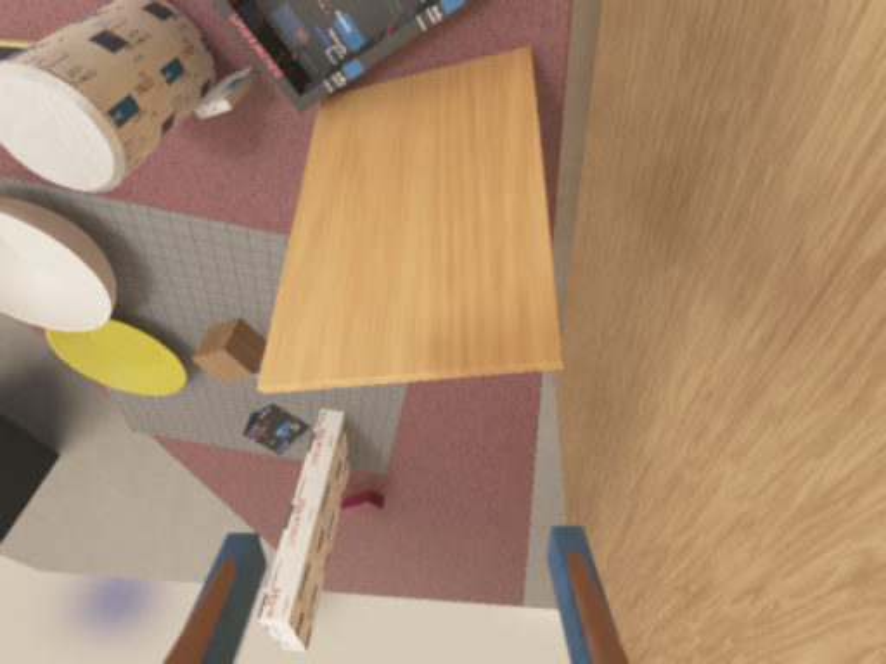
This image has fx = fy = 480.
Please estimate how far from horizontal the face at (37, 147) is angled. 0 deg
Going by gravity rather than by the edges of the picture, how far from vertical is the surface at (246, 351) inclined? 0 deg
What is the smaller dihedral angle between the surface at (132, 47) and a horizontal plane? 90 deg
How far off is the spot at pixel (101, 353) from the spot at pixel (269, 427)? 21.8 cm
